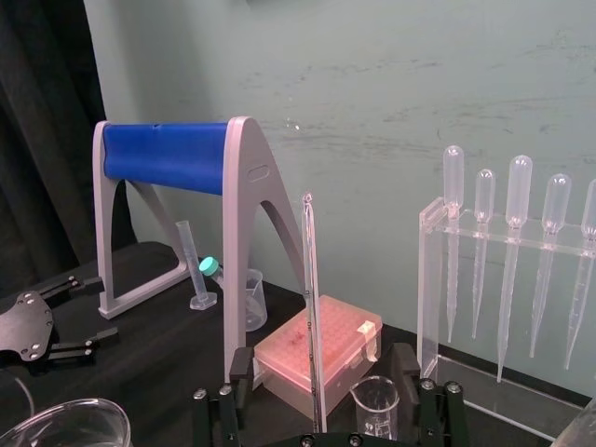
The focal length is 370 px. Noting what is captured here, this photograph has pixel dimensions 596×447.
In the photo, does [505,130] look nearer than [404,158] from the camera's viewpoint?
Yes

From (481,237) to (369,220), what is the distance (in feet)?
1.51

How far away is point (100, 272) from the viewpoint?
0.53 m

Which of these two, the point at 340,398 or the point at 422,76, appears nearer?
the point at 340,398

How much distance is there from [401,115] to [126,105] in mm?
967

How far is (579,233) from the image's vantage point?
10.04 inches

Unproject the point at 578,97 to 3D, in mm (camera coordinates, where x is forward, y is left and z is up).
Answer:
(460, -351, 167)

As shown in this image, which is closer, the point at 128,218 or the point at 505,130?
the point at 505,130

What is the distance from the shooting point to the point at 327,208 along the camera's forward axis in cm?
80.6

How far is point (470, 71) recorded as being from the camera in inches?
20.73

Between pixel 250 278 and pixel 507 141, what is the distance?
41.8cm

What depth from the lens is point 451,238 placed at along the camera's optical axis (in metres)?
0.32

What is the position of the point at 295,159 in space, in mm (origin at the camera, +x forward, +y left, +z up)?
(812, 13, 154)

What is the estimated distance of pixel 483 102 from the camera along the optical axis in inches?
20.93

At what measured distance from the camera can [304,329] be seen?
39.3 cm

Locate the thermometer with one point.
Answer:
(312,308)

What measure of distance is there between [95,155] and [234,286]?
31.2 centimetres

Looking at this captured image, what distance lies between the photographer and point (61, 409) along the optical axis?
246mm
